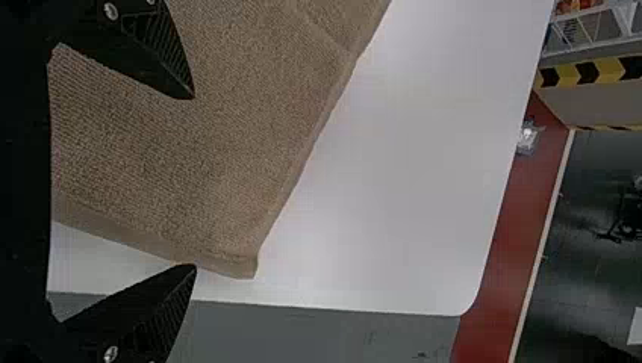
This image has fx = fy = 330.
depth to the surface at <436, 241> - 1.2 ft
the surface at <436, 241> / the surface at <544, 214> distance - 8.7 ft
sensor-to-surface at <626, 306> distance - 13.7 ft
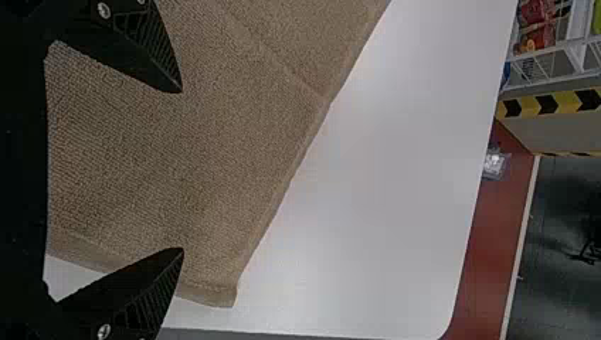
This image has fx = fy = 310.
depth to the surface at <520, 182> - 8.1 ft
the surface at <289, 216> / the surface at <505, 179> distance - 8.3 ft
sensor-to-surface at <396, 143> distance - 1.1 ft
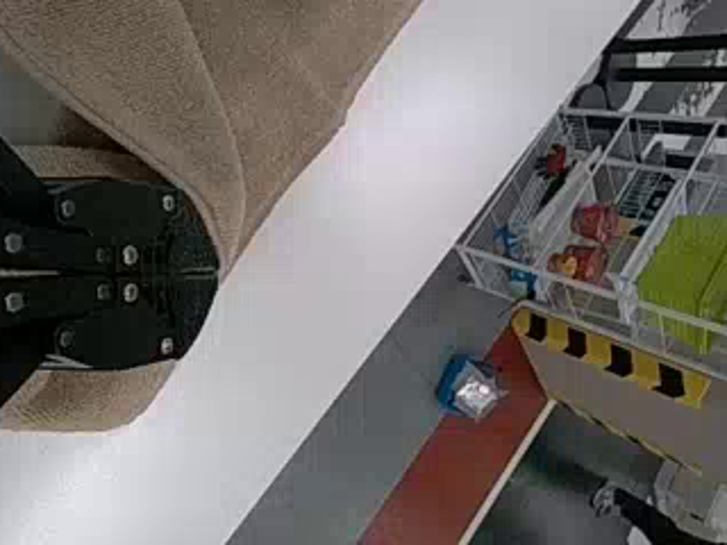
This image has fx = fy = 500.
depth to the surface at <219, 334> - 1.2 ft
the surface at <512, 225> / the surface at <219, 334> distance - 5.3 ft
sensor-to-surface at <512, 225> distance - 5.9 ft
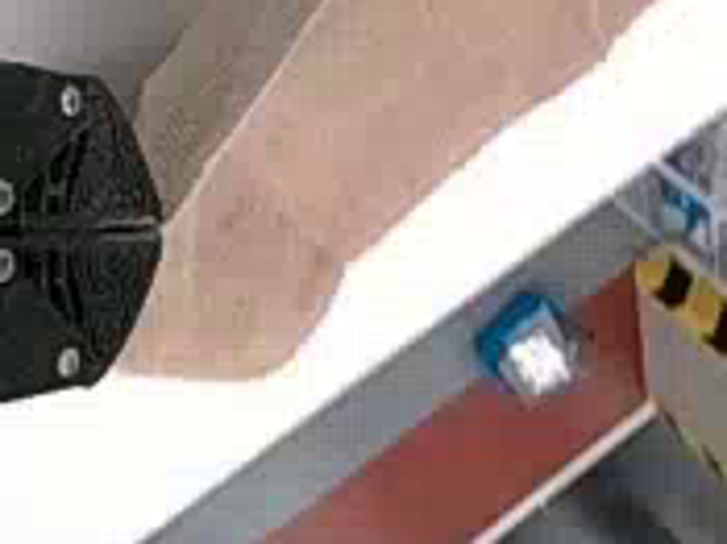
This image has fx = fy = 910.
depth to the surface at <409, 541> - 8.8 ft
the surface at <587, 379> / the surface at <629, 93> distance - 7.4 ft
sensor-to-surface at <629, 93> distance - 1.7 ft
